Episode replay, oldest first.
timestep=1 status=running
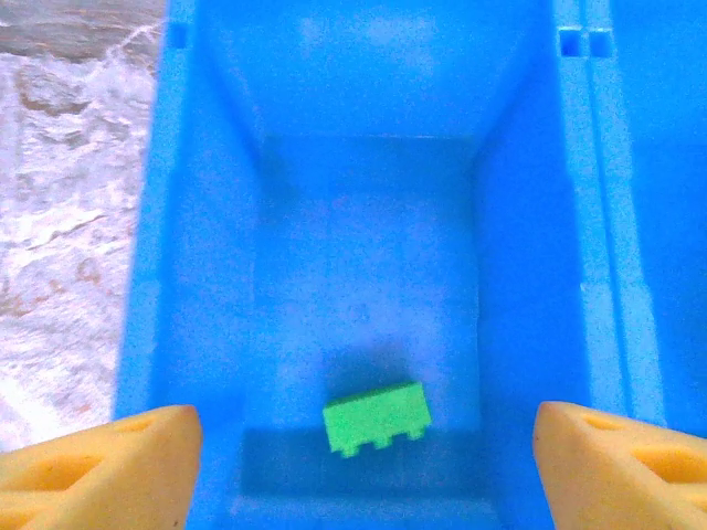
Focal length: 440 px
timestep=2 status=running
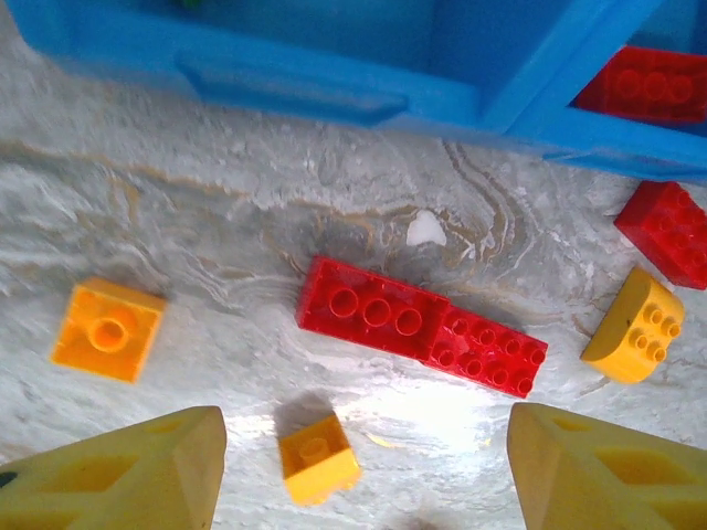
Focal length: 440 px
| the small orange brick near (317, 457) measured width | 3 cm |
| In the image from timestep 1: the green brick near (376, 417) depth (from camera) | 20 cm |
